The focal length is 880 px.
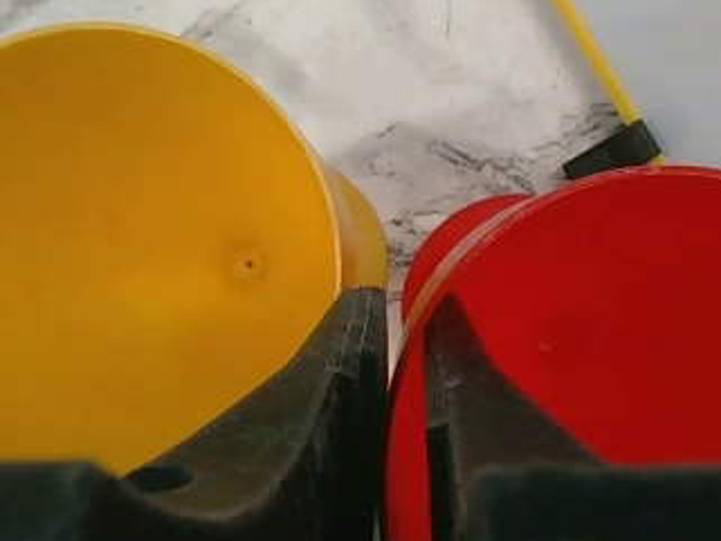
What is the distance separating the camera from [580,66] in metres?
0.303

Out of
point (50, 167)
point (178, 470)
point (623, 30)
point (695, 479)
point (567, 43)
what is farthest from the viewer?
point (567, 43)

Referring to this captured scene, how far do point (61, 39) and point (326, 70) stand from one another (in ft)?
0.549

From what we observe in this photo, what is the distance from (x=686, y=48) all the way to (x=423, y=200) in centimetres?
10.4

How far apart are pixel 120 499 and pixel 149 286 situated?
7.54 inches

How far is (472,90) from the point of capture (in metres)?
0.307

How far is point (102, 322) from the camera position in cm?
21.3

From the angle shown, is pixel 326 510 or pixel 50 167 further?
pixel 50 167

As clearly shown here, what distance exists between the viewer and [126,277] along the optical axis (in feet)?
0.726

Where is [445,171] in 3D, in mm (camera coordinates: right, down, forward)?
(30, -35, 309)

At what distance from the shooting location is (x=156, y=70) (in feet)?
0.545

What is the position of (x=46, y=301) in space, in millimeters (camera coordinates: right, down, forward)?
(-67, 6, 196)

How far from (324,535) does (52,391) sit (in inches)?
4.60

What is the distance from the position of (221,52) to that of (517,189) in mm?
117

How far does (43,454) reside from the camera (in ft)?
0.572

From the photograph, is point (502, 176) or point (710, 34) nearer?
point (710, 34)

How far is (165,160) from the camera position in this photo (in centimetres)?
20.7

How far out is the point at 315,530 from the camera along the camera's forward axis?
0.084m

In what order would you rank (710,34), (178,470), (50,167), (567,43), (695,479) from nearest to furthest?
(695,479)
(178,470)
(50,167)
(710,34)
(567,43)

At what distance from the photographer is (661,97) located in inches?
10.46

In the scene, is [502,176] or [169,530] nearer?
[169,530]

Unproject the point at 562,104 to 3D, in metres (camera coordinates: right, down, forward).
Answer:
(0.072, -0.059, 0.304)

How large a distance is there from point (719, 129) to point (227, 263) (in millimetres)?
150
